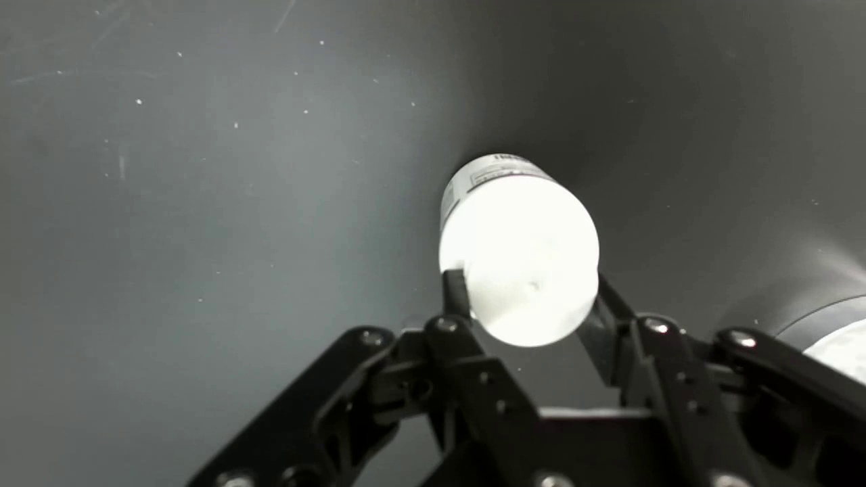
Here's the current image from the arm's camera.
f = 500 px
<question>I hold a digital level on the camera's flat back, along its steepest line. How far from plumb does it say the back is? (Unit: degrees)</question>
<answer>70</answer>
